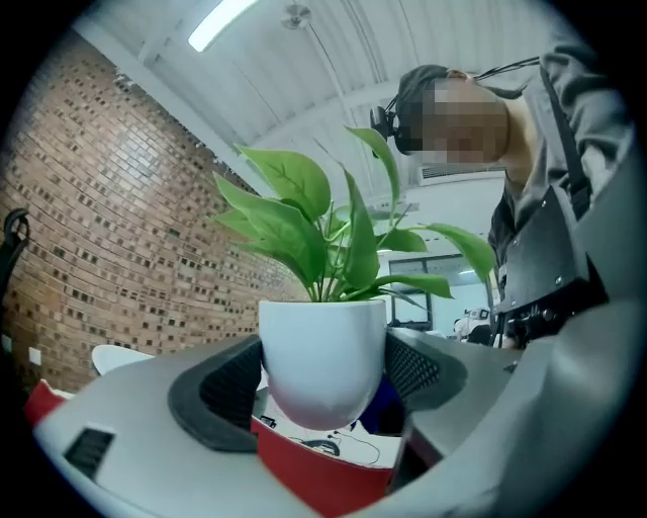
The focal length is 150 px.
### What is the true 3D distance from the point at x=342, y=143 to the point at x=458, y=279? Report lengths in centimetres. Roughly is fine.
466 cm.

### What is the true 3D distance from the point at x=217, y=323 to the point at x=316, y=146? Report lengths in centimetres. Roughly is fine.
237 cm.

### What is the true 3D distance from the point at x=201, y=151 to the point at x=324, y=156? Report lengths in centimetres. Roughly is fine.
151 cm.

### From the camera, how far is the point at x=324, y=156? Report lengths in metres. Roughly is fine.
1.90 m.

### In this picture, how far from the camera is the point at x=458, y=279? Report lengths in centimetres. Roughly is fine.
361 cm.

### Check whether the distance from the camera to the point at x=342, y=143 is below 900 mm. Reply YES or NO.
NO.

